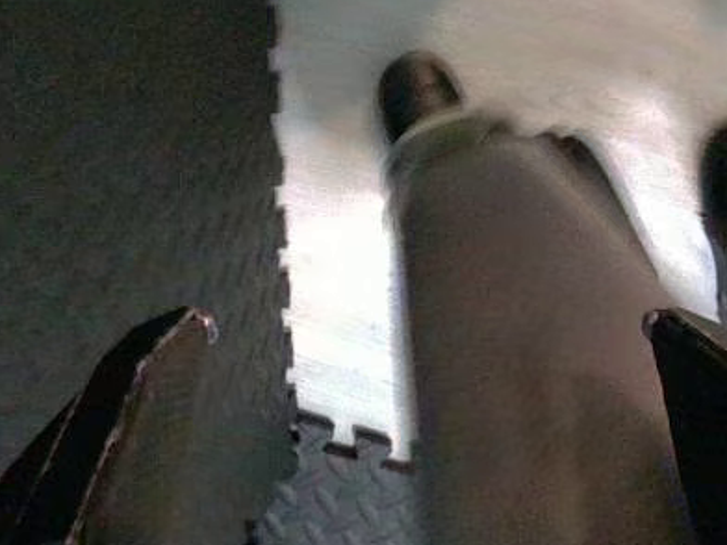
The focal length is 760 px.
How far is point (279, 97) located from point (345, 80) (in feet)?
0.181

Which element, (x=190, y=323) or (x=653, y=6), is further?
(x=653, y=6)

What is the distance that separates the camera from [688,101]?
0.568 m

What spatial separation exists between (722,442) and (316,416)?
2.091 ft

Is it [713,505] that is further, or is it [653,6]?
[653,6]

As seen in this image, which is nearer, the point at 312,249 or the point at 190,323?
the point at 190,323

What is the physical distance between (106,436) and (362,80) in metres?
0.530

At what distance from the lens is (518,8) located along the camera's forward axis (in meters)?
0.555

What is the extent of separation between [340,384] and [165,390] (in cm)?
57.7

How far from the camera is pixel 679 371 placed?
101 mm

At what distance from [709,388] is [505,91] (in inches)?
20.04

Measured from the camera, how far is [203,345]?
4.46 inches

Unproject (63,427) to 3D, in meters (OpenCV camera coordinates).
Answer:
(-0.032, 0.016, 0.082)

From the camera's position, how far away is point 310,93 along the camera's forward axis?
1.922 feet

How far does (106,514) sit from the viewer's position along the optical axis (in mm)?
77

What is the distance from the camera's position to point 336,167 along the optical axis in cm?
63.1

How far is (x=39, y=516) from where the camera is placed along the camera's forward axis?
73 millimetres

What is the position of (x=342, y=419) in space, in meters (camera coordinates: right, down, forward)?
(-0.019, 0.133, 0.696)

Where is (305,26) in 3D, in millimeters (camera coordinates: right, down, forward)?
(-45, -190, 573)

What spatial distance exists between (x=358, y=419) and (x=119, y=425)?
62.2cm

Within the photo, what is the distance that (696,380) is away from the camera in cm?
9.7
